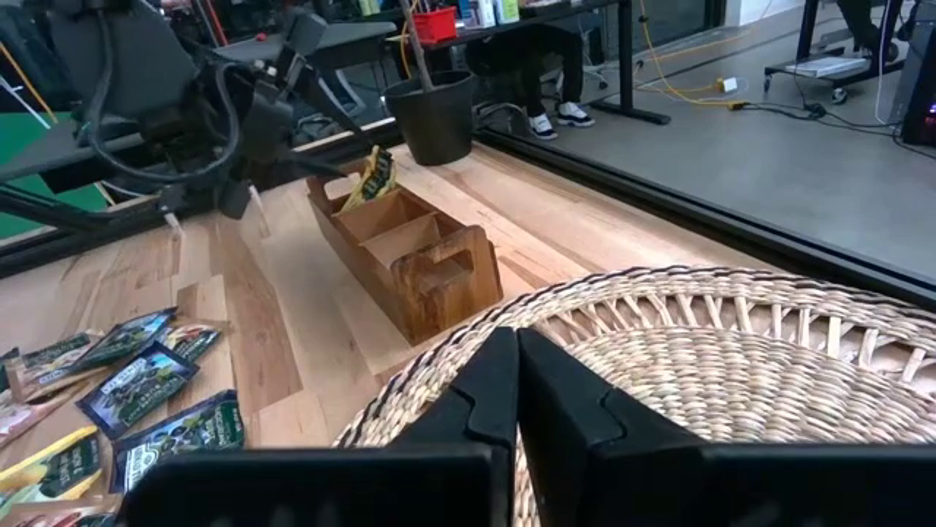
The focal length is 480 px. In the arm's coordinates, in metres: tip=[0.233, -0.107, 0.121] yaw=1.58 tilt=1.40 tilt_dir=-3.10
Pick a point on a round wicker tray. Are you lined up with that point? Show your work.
Round wicker tray: at (768, 356)
Going straight down, the gripper lands: below the picture
Offset right in the picture ≈ 0.126 m
Offset up in the picture ≈ 0.114 m
Picture right, in the arm's axes = (cos(yaw), sin(yaw)) = (cos(1.58), sin(1.58)) = (-0.009, 1.000)
Picture up, in the arm's axes = (-sin(yaw), cos(yaw)) = (-1.000, -0.009)
Move = offset right · picture right + offset up · picture up = 0.126 · (-0.009, 1.000) + 0.114 · (-1.000, -0.009) = (-0.115, 0.125) m
Target = tip + move = (0.233, -0.107) + (-0.115, 0.125) = (0.118, 0.018) m
Distance to move = √((-0.115)² + 0.125²) = 0.170 m
Lined up (within 0.02 m)? 0.170 ≥ 0.02, so no
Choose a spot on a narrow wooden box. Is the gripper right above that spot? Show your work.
Narrow wooden box: at (417, 256)
Going straight down, the gripper lands: below the picture
Offset right in the picture ≈ -0.065 m
Offset up in the picture ≈ 0.186 m
Picture right, in the arm's axes = (cos(yaw), sin(yaw)) = (cos(1.58), sin(1.58)) = (-0.009, 1.000)
Picture up, in the arm's axes = (-sin(yaw), cos(yaw)) = (-1.000, -0.009)
Move = offset right · picture right + offset up · picture up = -0.065 · (-0.009, 1.000) + 0.186 · (-1.000, -0.009) = (-0.185, -0.067) m
Target = tip + move = (0.233, -0.107) + (-0.185, -0.067) = (0.048, -0.174) m
Distance to move = √((-0.185)² + (-0.067)²) = 0.197 m
Lined up (within 0.02 m)? 0.197 ≥ 0.02, so no
